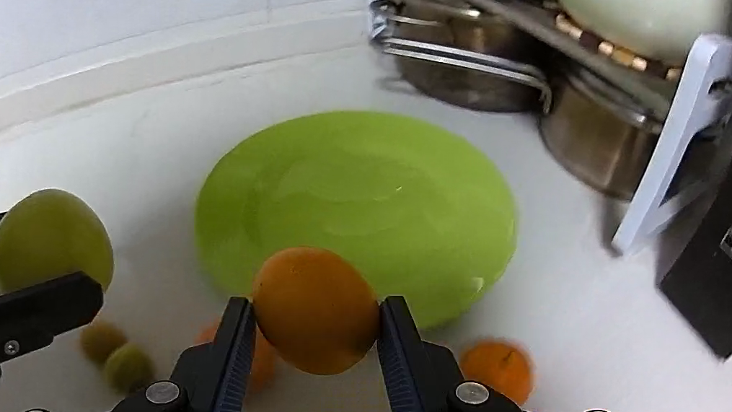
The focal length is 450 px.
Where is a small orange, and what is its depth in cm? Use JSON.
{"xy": [315, 306], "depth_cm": 10.6}
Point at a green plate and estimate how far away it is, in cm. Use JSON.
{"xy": [391, 192], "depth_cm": 32.7}
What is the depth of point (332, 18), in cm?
51.7
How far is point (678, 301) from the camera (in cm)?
22.3
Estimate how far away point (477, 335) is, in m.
0.236
